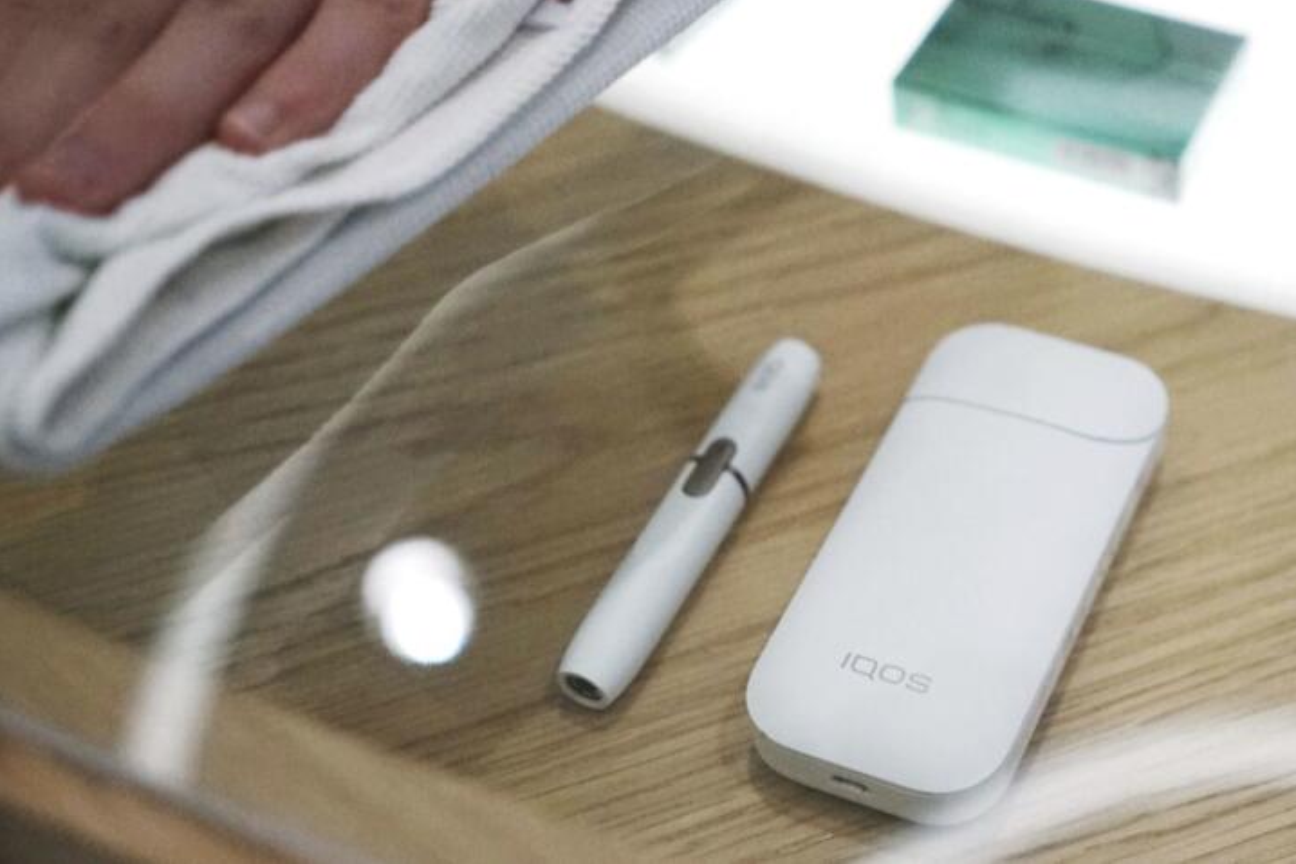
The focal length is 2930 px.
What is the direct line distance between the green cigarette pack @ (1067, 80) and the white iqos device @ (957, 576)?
Just about 13 cm.
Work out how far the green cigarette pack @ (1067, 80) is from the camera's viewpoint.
The green cigarette pack @ (1067, 80) sits about 67 cm away.
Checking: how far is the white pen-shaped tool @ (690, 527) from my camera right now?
Depth: 61 cm.
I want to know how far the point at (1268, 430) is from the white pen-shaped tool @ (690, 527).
I'd say 13 cm.
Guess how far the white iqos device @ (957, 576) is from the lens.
59 cm, roughly.
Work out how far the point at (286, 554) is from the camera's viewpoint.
Around 61 cm.
